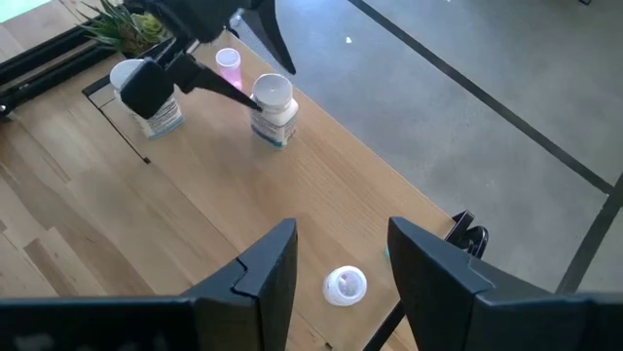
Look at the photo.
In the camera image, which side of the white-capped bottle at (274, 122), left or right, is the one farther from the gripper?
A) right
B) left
B
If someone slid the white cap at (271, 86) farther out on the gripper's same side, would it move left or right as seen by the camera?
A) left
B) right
A
